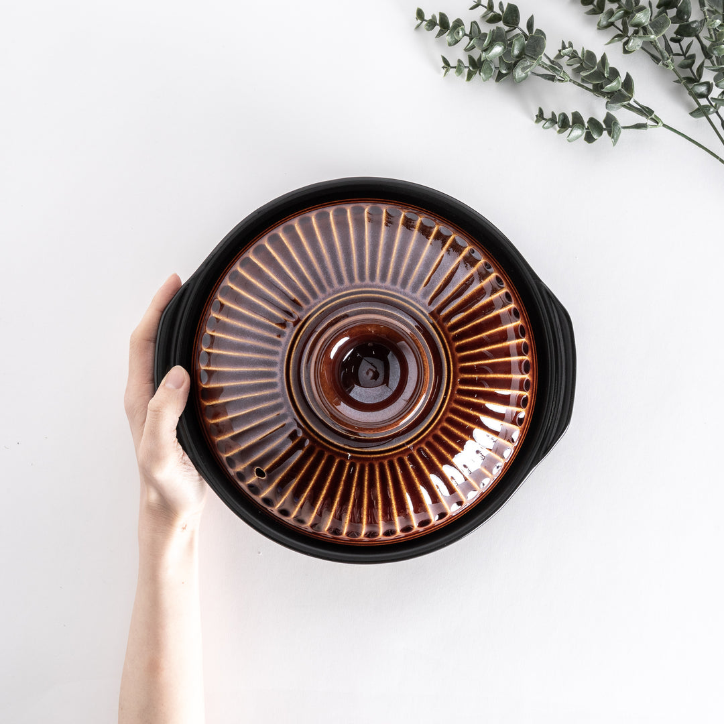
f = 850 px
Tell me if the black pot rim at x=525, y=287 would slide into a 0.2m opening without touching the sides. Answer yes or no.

No

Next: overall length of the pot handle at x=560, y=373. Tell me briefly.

Estimated 0.113m.

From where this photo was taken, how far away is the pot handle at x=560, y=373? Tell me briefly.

Estimated at 0.568m.

